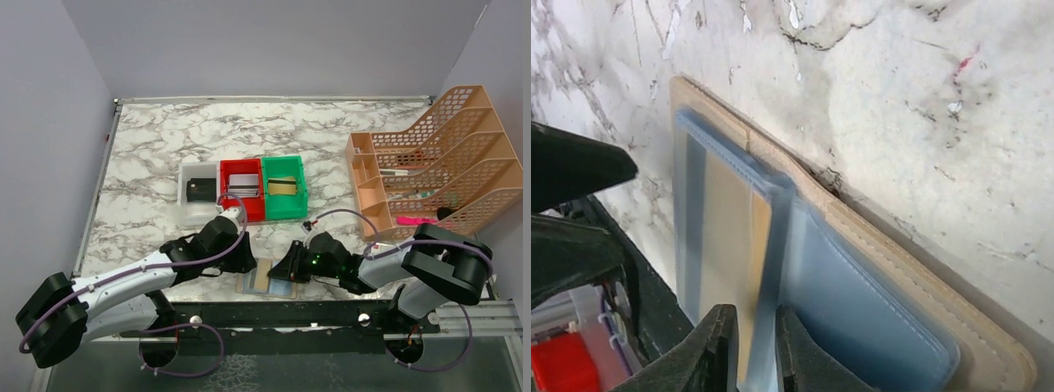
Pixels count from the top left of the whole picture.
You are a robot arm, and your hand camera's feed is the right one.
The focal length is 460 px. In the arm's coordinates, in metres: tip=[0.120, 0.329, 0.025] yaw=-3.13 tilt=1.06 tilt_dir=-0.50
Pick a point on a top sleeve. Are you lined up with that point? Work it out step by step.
Top sleeve: at (727, 238)
Going straight down, the gripper lands at: (760, 313)
Offset right in the picture ≈ -0.022 m
Offset up in the picture ≈ 0.018 m
Picture right, in the arm's axes = (cos(yaw), sin(yaw)) = (cos(-3.13), sin(-3.13)) = (-1.000, -0.012)
Picture up, in the arm's axes = (-sin(yaw), cos(yaw)) = (0.012, -1.000)
Move = offset right × picture right + offset up × picture up = -0.022 × (-1.000, -0.012) + 0.018 × (0.012, -1.000) = (0.022, -0.018) m
New position = tip + move = (0.120, 0.329) + (0.022, -0.018) = (0.142, 0.311) m
Distance to move = √(0.022² + (-0.018)²) = 0.028 m
Lined up (within 0.02 m)? 0.028 ≥ 0.02, so no
